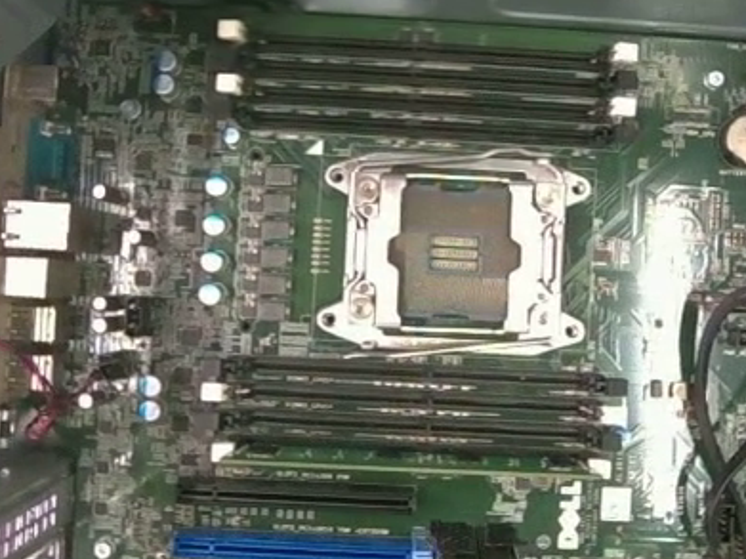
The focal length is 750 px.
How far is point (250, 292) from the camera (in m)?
0.299
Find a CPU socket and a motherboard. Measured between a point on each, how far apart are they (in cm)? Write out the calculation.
CPU socket: pixel (455, 235), depth ≈ 29.9 cm
Motherboard: pixel (378, 264), depth ≈ 29.4 cm
Gap in the image plane ≈ 3.2 cm
Depth gap = 29.9 - 29.4 = 0.5 cm
Distance = sqrt(gap in the image plane^2 + depth gap^2) = sqrt(3.2^2 + 0.5^2) = 3.2 cm
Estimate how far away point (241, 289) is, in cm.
29.9
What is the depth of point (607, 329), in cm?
30.1
